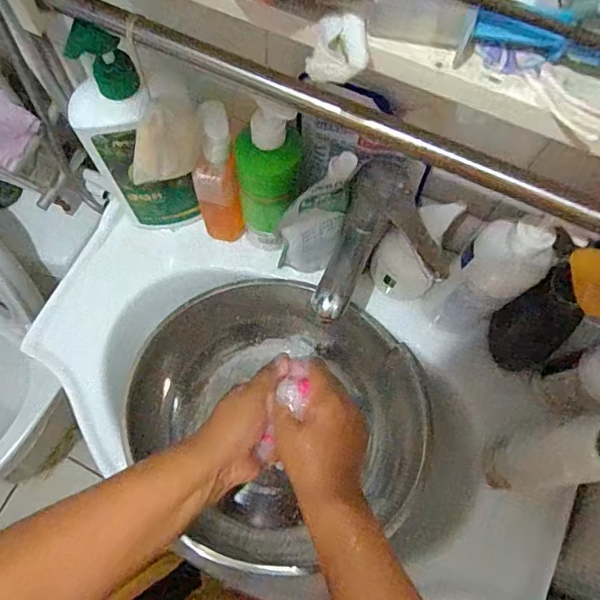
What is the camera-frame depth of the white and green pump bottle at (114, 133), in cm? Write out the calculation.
Opposite edges: (75, 18), (175, 225)
True size across the line of sight ≈ 23.0 cm
Apparent size = √((175 − 75)² + (225 − 18)²) = 230 px
Focal length ≈ 490 px
Depth = focal length × true size / apparent size = 490 × 23.0 / 230 = 49.0 cm
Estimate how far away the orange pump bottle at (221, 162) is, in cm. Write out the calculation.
Opposite edges: (204, 101), (224, 241)
True size across the line of sight ≈ 15.1 cm
Apparent size = √((224 − 204)² + (241 − 101)²) = 141 px
Depth = focal length × true size / apparent size = 490 × 15.1 / 141 = 52.5 cm
